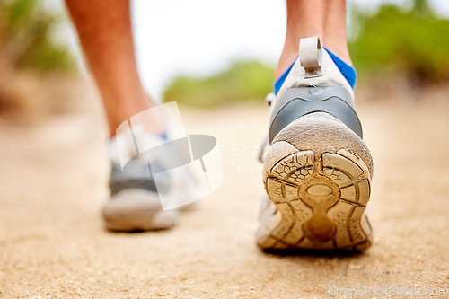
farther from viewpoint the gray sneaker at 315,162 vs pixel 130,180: Pixel 130,180
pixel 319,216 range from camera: 48.6 centimeters
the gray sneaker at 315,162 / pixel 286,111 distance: 6.3 centimeters
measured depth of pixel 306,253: 53.6 centimeters
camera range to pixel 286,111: 48.7 centimeters
